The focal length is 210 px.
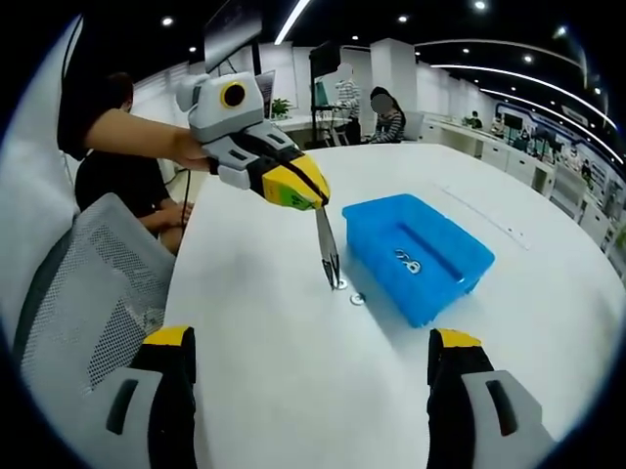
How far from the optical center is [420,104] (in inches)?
142.07

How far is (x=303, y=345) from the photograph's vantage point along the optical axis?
0.565ft

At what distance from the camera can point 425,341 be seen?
0.160 m

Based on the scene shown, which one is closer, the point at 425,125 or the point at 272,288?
the point at 272,288

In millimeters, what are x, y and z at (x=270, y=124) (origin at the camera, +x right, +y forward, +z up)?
(-49, 203, 128)

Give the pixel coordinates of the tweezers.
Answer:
[328,249]

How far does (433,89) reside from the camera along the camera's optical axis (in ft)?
11.345

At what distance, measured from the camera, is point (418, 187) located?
1.431 feet

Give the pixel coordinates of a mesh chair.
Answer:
[83,304]

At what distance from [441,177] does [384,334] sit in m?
0.513

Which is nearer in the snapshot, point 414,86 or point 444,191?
point 444,191

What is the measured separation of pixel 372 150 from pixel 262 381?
78.7cm

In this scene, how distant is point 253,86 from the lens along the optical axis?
161 mm

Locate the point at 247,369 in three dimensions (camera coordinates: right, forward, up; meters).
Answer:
(-0.060, 0.152, -0.118)

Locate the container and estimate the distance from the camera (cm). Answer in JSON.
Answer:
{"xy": [460, 258], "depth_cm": 21.4}

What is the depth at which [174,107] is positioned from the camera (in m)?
2.886

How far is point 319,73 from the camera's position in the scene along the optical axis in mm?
1476

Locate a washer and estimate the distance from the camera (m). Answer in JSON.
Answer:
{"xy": [341, 283], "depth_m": 0.230}

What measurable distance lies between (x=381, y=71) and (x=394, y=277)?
461.4cm

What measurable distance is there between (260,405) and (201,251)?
0.245 m

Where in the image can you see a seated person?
[118, 157]

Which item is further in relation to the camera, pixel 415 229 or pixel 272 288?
pixel 415 229
